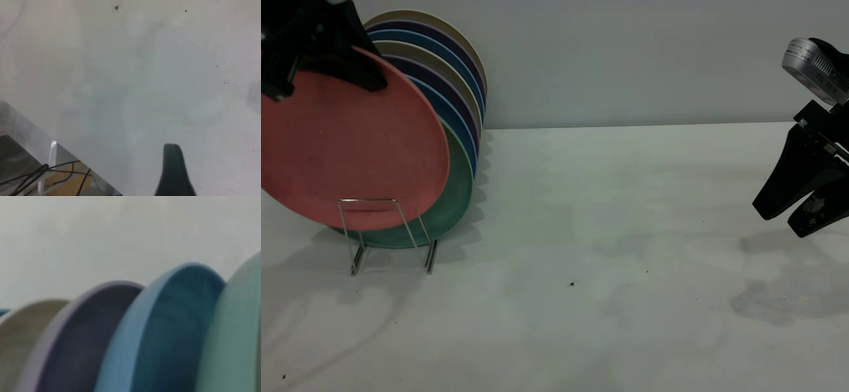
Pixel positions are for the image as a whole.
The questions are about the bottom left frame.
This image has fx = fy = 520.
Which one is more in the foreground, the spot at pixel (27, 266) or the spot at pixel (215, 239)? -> The spot at pixel (215, 239)
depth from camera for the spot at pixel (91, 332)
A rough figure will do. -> 214 mm
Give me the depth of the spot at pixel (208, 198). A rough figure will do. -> 357 mm
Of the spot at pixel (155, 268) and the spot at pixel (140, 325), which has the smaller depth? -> The spot at pixel (140, 325)
